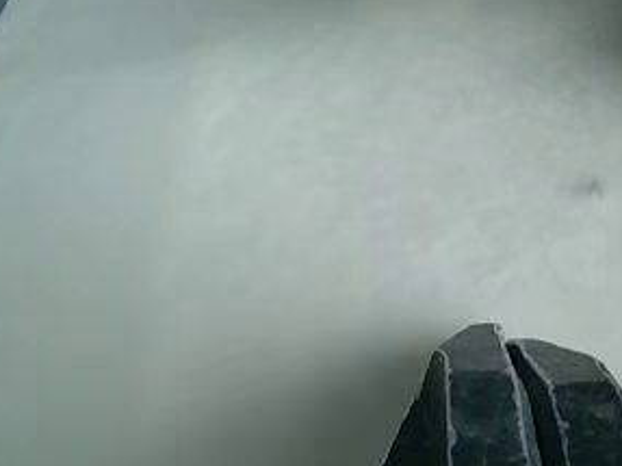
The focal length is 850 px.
Operator: i need the depth for the point at (x=118, y=226)
[centimeters] Roughly is fine. Just the number.
Robot: 13
Operator: i need the depth for the point at (x=53, y=276)
[centimeters] Roughly is fine. Just the number.
Robot: 13
Operator: i need the depth for the point at (x=274, y=81)
[centimeters] Roughly is fine. Just the number.
Robot: 15
